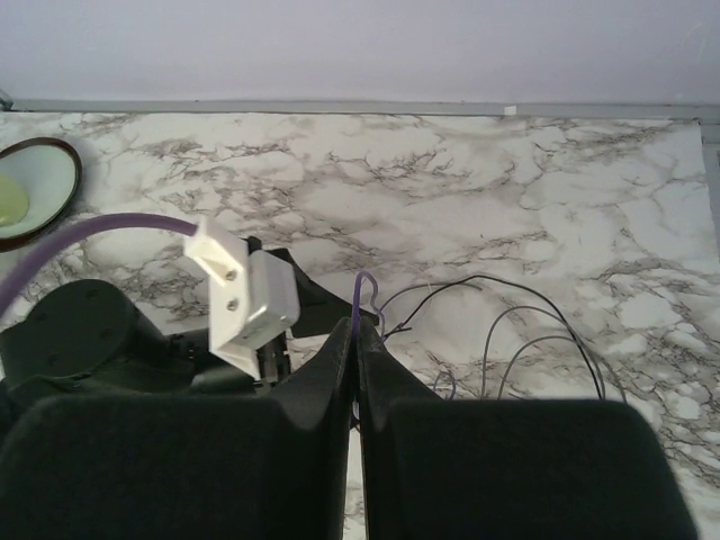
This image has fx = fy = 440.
The depth of pixel x=146, y=134 is 69.8 centimeters.
The actual distance between pixel x=696, y=405 and pixel x=476, y=358 is close to 21.0 centimeters.
Given pixel x=699, y=428 and pixel x=431, y=98, the farther one from the lens is pixel x=431, y=98.
From the viewpoint of this photo, pixel x=345, y=260 is 54.8 centimeters away.
The depth of pixel x=476, y=358 is 47.4 centimeters.
